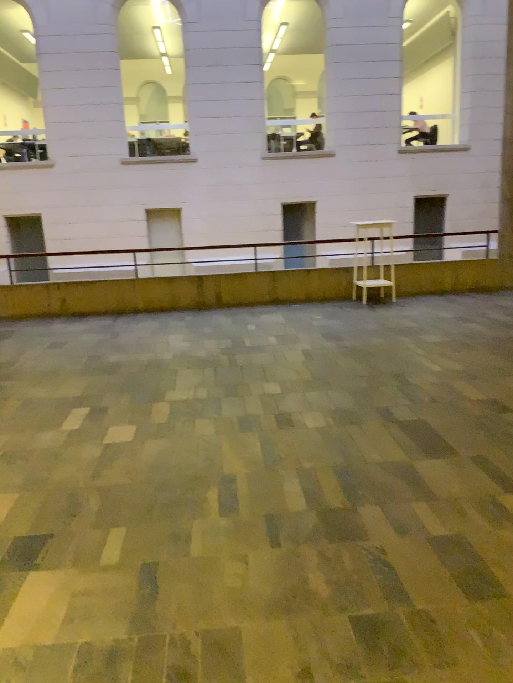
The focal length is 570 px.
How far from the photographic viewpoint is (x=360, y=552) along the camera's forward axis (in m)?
2.46

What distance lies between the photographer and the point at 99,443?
3754mm

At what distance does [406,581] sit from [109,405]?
283cm

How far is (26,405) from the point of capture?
4.50 meters

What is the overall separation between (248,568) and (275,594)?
0.21 meters

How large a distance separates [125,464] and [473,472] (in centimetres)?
200

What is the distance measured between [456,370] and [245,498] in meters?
2.78

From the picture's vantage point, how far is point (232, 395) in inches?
181

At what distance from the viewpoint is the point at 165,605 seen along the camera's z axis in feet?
7.18

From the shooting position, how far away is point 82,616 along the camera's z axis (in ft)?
7.04

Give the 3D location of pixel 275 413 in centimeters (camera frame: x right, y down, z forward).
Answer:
(15, 58, 416)

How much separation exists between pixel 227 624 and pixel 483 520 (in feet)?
4.36

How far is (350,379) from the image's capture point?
486 cm

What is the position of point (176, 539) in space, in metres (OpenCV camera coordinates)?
(-0.37, 0.95, 2.63)

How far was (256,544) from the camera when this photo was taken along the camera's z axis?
256cm

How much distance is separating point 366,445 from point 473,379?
1703 millimetres

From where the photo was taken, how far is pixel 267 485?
10.2 ft

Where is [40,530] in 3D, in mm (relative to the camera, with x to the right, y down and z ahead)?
(-1037, 950, 2740)
